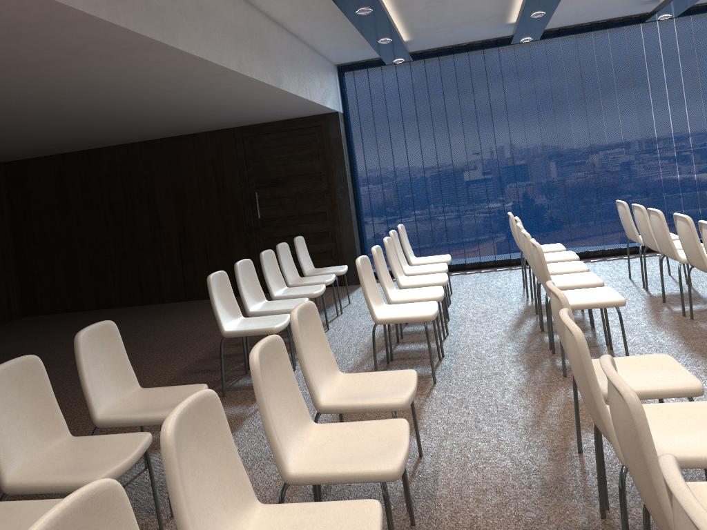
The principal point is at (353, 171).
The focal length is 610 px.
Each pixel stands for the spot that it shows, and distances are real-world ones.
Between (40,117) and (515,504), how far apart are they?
5.25 meters

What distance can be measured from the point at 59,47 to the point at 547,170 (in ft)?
21.1

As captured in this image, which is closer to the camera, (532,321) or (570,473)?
(570,473)

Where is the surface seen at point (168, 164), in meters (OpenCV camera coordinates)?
(-2.76, -0.10, 9.03)

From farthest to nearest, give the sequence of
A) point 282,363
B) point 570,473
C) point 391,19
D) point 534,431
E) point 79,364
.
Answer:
1. point 391,19
2. point 534,431
3. point 79,364
4. point 570,473
5. point 282,363

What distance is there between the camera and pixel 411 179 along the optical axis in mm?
8569

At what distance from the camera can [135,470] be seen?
136 inches

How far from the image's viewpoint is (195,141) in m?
8.94

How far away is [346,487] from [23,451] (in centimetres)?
147

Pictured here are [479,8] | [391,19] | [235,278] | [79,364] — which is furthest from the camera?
[235,278]

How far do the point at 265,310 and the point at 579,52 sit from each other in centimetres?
554

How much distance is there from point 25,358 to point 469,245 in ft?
21.3

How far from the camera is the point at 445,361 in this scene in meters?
4.67

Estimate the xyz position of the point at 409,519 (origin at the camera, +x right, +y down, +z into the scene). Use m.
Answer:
(0.24, 1.51, 2.62)

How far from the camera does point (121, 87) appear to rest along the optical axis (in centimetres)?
488

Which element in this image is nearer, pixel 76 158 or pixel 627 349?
pixel 627 349

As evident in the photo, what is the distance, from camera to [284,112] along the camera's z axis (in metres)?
7.88

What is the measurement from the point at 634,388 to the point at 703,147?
6421 mm

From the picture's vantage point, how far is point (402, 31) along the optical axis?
7185 mm

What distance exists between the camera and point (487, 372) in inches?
170

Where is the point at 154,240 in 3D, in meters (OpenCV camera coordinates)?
(-2.99, 1.03, 9.08)

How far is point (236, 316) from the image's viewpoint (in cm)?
491

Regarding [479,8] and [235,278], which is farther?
[235,278]
